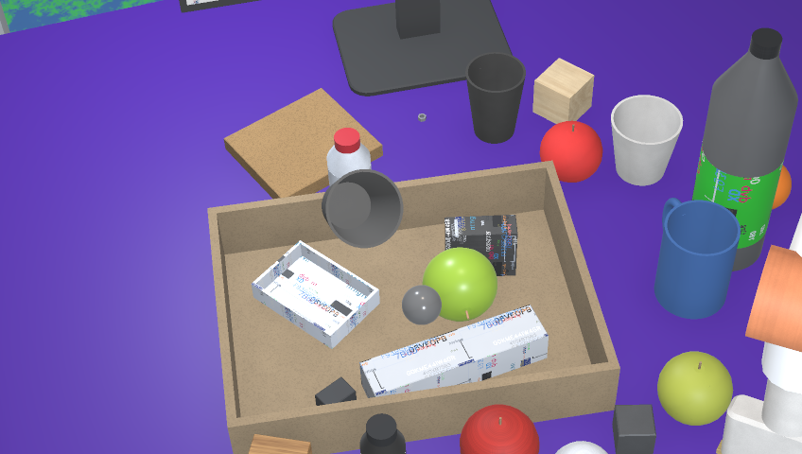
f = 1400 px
The direct distance between the tray @ x=316, y=294 and the block @ x=336, y=393 works out to 0.15 metres.
The 3D distance between the cup @ x=363, y=208 and the mug @ x=690, y=272 comes to 0.37 metres.
The camera is separated from the cup @ x=363, y=208 by 1.59 metres.
